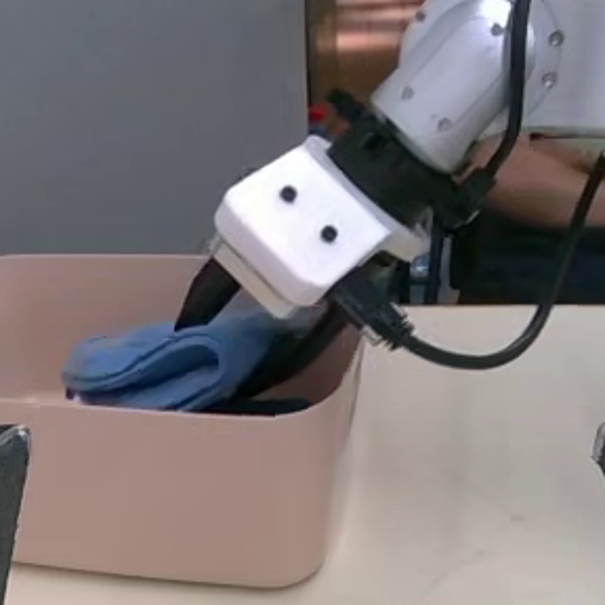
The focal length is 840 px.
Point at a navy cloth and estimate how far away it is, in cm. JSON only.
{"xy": [154, 366], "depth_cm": 36.8}
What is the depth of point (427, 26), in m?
0.312
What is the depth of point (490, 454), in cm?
44.0
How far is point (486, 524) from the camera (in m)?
0.392
